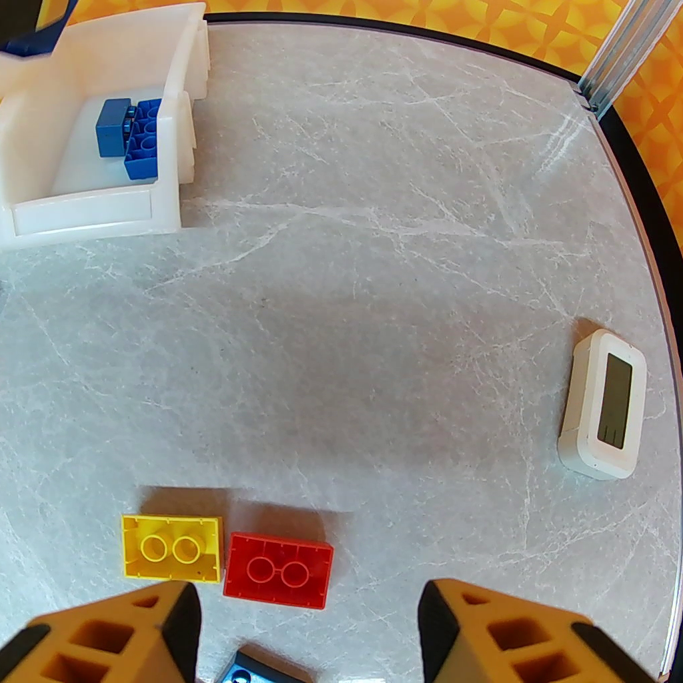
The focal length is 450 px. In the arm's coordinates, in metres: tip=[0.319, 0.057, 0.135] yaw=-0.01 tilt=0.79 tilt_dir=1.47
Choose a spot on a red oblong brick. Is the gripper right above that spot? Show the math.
Red oblong brick: pixel (278, 571)
Where the gripper would land: (283, 547)
Error right in the image: about -0.002 m
Error up in the image: about -0.012 m
Image right, in the arm's axes = (cos(yaw), sin(yaw)) = (cos(-0.01), sin(-0.01)) = (1.000, -0.010)
Image up, in the arm's axes = (-sin(yaw), cos(yaw)) = (0.010, 1.000)
Move = error right * image right + error up * image up = -0.002 * (1.000, -0.010) + (-0.012) * (0.010, 1.000) = (-0.002, -0.012) m
Target = tip + move = (0.319, 0.057) + (-0.002, -0.012) = (0.317, 0.045) m
Distance to move = sqrt((-0.002)^2 + (-0.012)^2) = 0.012 m
Lined up (within 0.02 m)? 0.012 < 0.02, so yes
